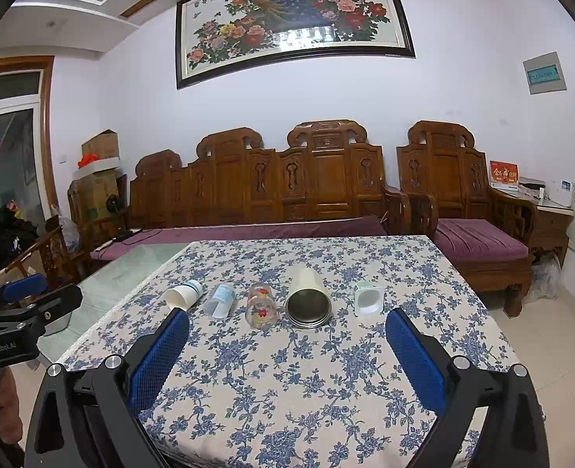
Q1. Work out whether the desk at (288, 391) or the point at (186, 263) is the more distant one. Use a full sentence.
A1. Of the desk at (288, 391) and the point at (186, 263), the more remote from the camera is the point at (186, 263).

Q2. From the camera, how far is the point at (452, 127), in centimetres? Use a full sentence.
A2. The distance from the camera to the point at (452, 127) is 125.6 centimetres.

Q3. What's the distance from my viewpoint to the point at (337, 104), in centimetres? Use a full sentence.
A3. The distance between the lens and the point at (337, 104) is 143.7 centimetres.

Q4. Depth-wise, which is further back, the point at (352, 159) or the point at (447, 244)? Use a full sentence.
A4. Comparing the point at (352, 159) with the point at (447, 244), the object at greater depth is the point at (352, 159).

